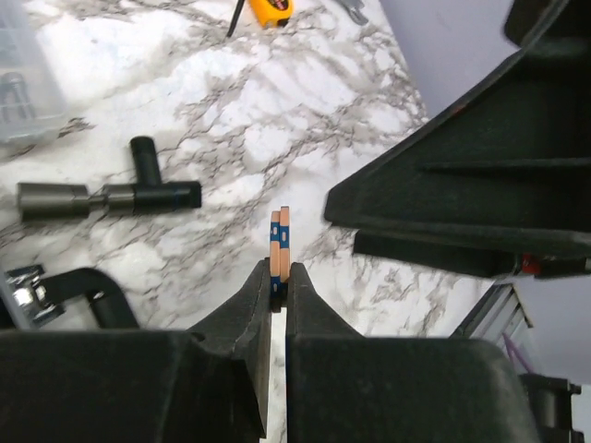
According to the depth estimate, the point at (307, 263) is 392 mm from the camera.
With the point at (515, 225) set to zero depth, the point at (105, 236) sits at 167 mm.
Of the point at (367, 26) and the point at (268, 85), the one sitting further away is the point at (367, 26).
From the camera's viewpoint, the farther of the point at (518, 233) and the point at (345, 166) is the point at (345, 166).
